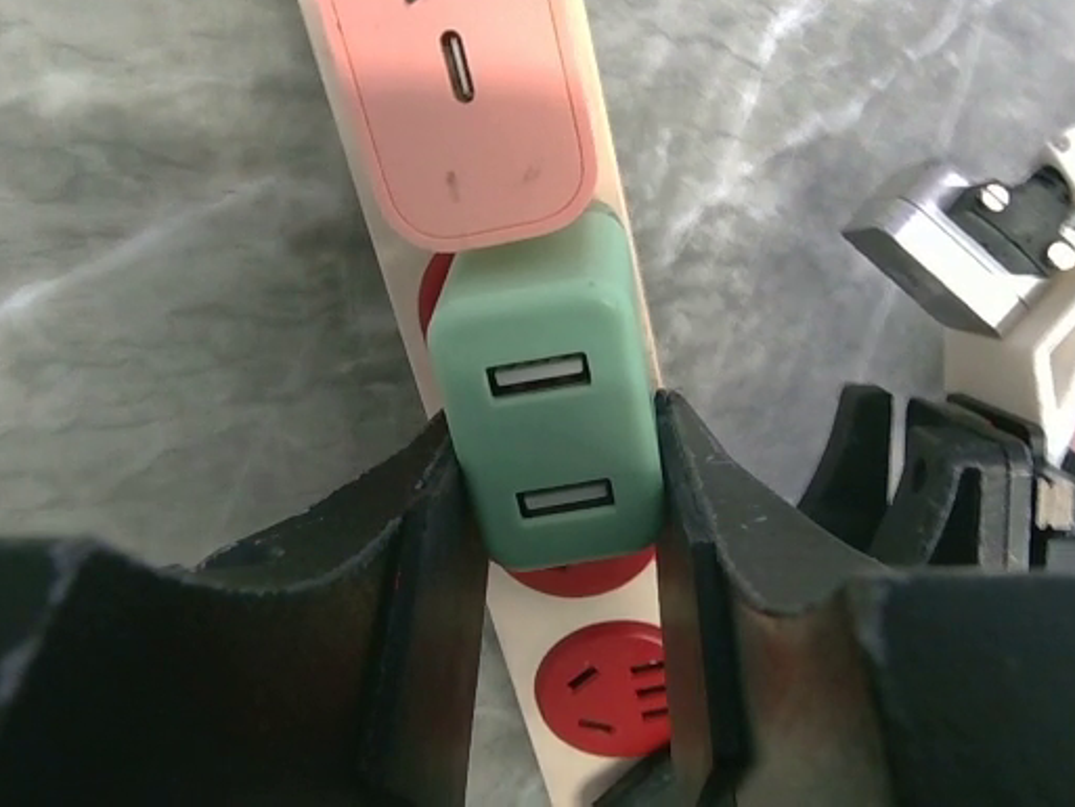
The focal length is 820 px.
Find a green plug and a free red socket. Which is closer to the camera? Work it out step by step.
Green plug: pixel (539, 361), depth ~ 10.8 cm
Free red socket: pixel (600, 690), depth ~ 3.0 cm
Depths: 3.0 < 10.8
Answer: free red socket
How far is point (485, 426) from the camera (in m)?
0.109
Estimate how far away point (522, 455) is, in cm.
11.1
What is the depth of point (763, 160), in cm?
24.6
